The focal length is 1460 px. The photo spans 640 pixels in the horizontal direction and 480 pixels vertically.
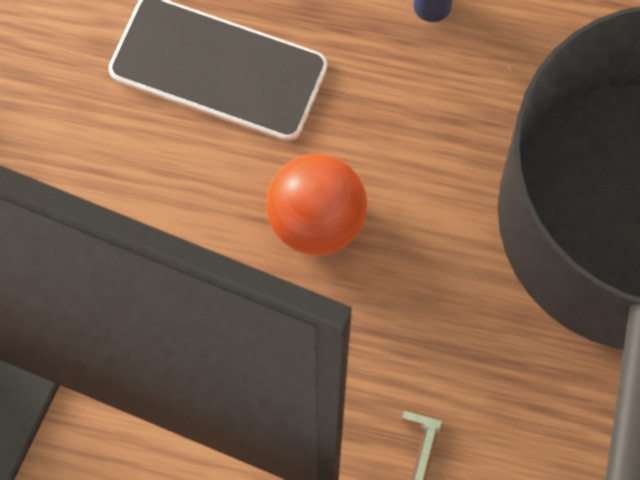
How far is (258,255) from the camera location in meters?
0.988

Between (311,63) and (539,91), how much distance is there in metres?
0.170

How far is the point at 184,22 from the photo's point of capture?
1.033m

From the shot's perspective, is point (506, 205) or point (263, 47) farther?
point (263, 47)

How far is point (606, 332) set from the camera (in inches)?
36.97

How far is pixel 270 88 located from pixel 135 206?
125 mm

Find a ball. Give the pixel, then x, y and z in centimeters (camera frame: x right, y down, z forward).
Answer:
[316, 204], at (-0.2, -2.3, 93.1)

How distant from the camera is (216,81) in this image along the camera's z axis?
1.019m

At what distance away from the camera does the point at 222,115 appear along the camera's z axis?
39.85 inches

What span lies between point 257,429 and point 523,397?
30.6 cm

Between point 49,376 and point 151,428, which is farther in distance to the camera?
point 151,428

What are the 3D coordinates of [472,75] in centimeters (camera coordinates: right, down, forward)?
(10.7, -11.6, 102.9)

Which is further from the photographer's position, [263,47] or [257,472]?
[263,47]

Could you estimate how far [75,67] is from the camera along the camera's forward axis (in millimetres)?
1031

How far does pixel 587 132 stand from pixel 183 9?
0.296m

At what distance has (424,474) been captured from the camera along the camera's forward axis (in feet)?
3.067

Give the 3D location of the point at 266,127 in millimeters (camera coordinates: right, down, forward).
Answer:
(-37, -78, 1008)

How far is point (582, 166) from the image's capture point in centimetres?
100.4
